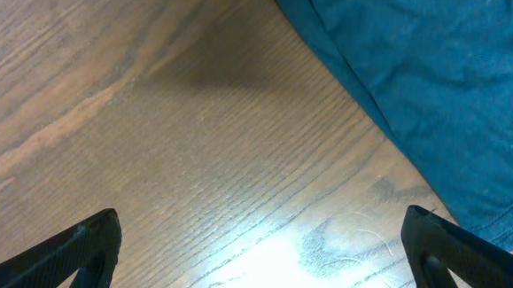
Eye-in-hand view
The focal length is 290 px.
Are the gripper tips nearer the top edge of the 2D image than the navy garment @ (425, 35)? no
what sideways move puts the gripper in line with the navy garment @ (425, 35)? right 133 mm
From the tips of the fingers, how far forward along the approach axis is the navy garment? 168 mm
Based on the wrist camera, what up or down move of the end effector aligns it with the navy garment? up 43 mm
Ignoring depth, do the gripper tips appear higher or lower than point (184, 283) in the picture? higher
